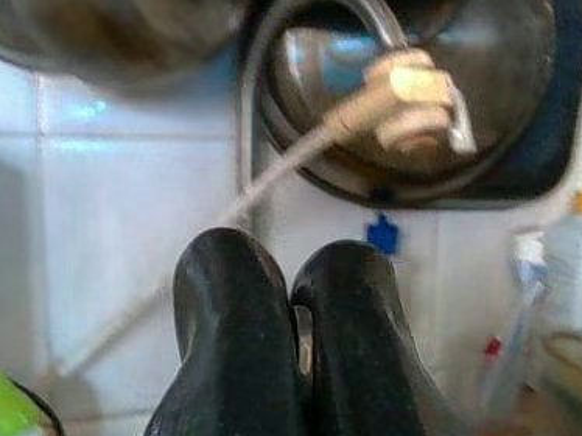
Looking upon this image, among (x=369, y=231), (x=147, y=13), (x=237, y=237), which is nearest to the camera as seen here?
(x=237, y=237)

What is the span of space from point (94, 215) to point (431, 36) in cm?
29.7

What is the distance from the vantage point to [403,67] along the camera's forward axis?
0.378 metres

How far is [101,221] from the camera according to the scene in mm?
493

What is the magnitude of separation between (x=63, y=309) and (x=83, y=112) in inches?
6.08

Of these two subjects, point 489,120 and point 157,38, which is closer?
point 157,38

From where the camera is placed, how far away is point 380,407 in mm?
63

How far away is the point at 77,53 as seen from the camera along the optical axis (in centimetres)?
40.4

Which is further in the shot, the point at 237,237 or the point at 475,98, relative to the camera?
the point at 475,98

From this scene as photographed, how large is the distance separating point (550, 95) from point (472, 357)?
0.254 metres

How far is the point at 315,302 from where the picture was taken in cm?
8.8

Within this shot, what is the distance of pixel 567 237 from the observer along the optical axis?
663 millimetres

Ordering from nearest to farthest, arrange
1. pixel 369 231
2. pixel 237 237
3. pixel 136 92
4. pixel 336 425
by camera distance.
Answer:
1. pixel 336 425
2. pixel 237 237
3. pixel 136 92
4. pixel 369 231

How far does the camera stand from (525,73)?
0.547 m

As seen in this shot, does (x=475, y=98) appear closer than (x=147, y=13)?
No

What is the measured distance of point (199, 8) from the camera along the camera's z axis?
42.0 centimetres

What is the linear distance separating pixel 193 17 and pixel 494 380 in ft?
1.370

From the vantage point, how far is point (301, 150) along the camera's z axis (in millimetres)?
431

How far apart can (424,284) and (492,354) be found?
96 mm

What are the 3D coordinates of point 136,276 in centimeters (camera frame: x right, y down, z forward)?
(-12.8, 4.8, 50.8)

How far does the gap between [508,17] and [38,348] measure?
458 mm

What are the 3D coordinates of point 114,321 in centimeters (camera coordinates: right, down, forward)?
(-14.5, 8.5, 50.0)

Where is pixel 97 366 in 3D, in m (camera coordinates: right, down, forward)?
(-0.159, 0.122, 0.499)
